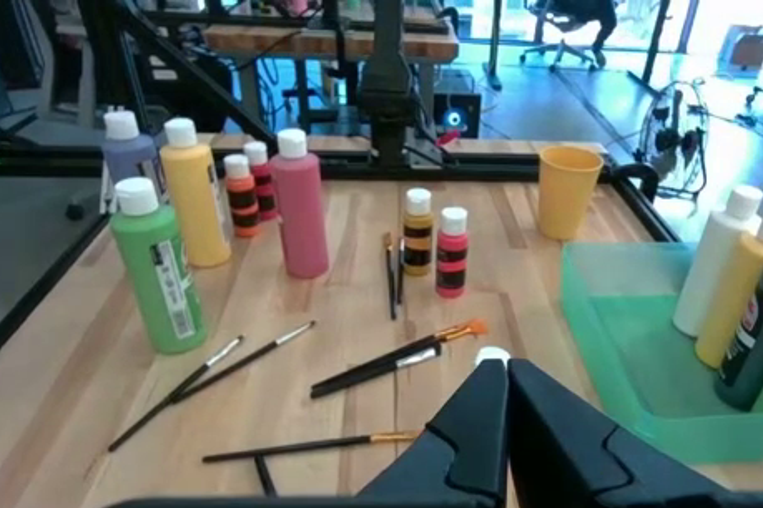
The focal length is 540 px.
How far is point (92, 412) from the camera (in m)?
0.44
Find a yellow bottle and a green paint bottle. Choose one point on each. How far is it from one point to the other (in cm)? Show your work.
Yellow bottle: at (760, 249), depth ≈ 46.1 cm
Green paint bottle: at (147, 234), depth ≈ 43.1 cm
Offset across the image ≈ 51.2 cm
Depth offset = 46.1 - 43.1 = 3.0 cm
Total distance = √(offset across the image² + depth offset²) = √(51.2² + 3.0²) = 51.3 cm
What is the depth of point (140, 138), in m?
0.56
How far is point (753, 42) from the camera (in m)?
4.63
